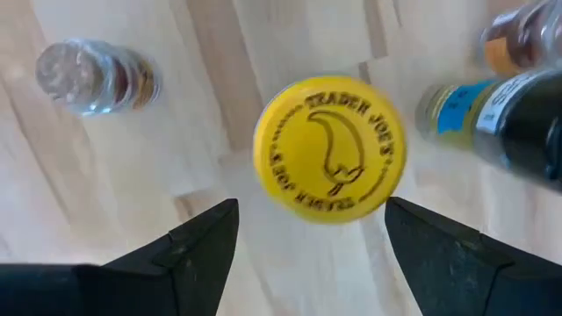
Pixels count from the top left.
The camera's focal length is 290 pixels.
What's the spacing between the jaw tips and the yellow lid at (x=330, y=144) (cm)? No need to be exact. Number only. 3
